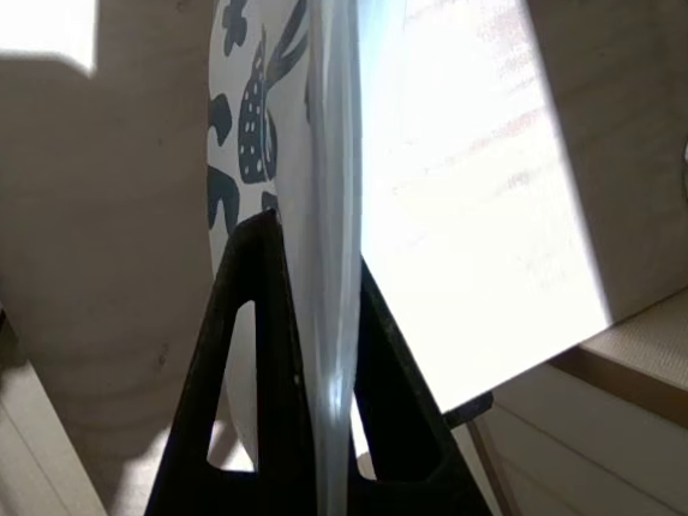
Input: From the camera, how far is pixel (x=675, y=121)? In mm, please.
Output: 321
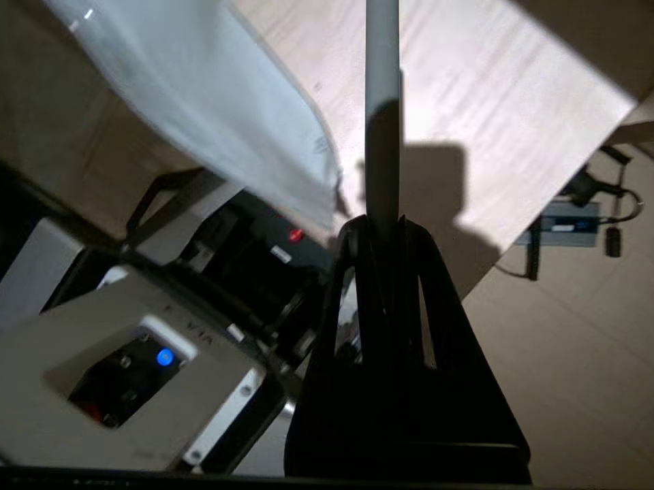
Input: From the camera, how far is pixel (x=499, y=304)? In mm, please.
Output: 1079
